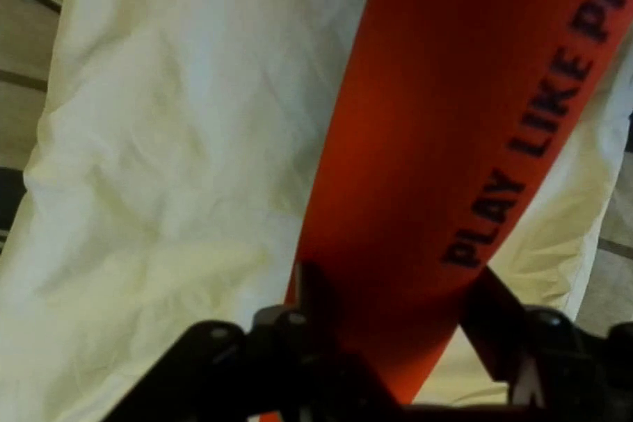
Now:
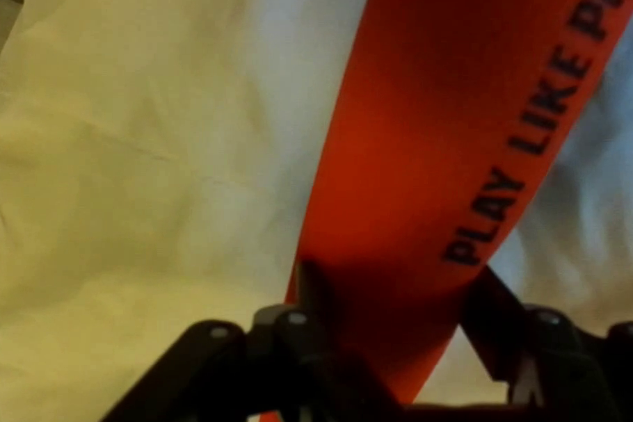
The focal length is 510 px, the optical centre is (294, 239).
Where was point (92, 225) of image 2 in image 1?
[107, 220]
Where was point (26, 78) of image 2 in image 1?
[55, 138]
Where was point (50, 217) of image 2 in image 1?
[80, 218]
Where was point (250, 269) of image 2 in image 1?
[205, 232]
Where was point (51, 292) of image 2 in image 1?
[88, 263]
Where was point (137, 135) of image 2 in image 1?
[127, 163]
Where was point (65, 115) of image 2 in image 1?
[82, 156]
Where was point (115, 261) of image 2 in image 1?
[124, 239]
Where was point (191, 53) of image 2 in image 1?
[153, 112]
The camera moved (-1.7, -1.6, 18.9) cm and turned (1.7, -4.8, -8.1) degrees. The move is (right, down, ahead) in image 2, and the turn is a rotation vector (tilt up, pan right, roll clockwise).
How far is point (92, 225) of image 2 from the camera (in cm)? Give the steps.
Match in image 1: (107, 220)
Lens distortion: small
With the camera's turn undone = (107, 220) rotated by (-1.7, 4.8, 8.1) degrees = (158, 213)
Parallax in x = 158 - 92 = 66 px
Pixels from centre = 158 - 294 = -136 px
Depth = (focal length × move right - pixels from centre × move ahead) / parallax = (510 × (-1.7) - (-136) × 18.9) / 66 = (-867 - (-2570.4)) / 66 = 1703.4 / 66 = 25.8 cm
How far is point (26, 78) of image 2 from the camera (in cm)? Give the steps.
Match in image 1: (55, 138)
Lens distortion: small
With the camera's turn undone = (55, 138) rotated by (-1.7, 4.8, 8.1) degrees = (121, 128)
Parallax in x = 121 - 26 = 95 px
Pixels from centre = 121 - 294 = -173 px
Depth = (focal length × move right - pixels from centre × move ahead) / parallax = (510 × (-1.7) - (-173) × 18.9) / 95 = (-867 - (-3269.7)) / 95 = 2402.7 / 95 = 25.3 cm
